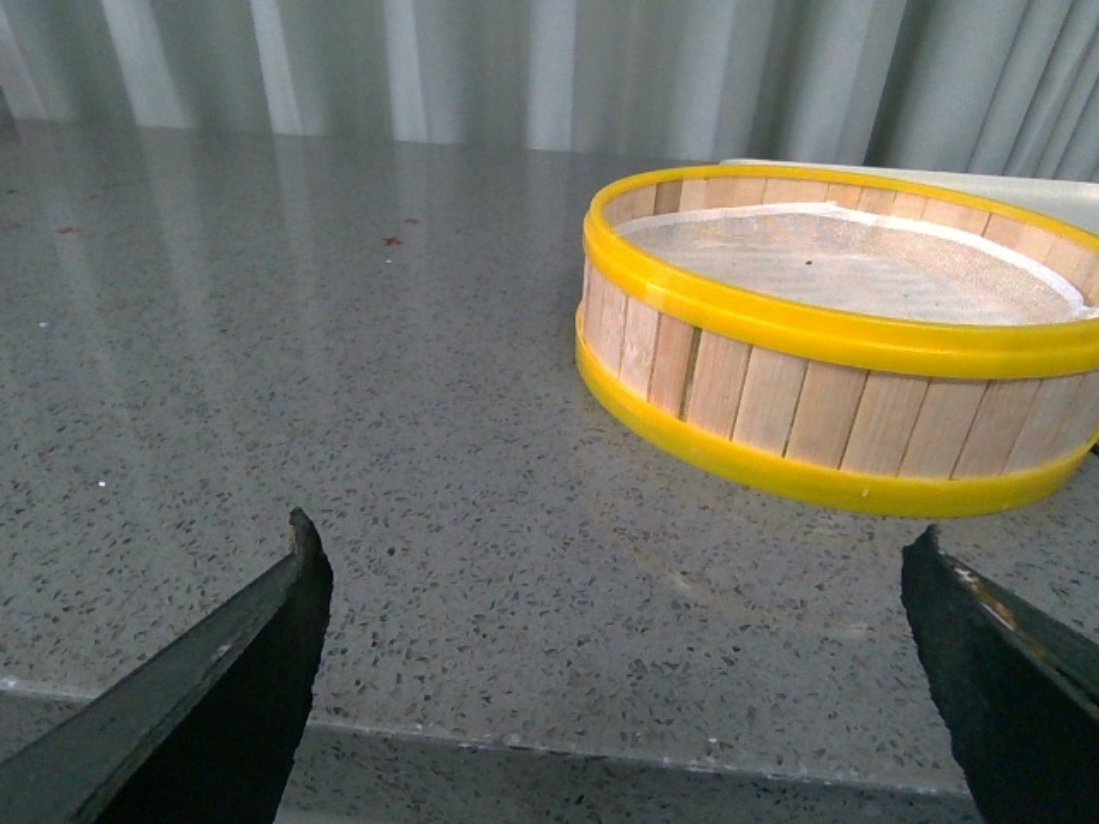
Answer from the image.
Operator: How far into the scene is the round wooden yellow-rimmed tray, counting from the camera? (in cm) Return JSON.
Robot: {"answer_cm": 21.6}
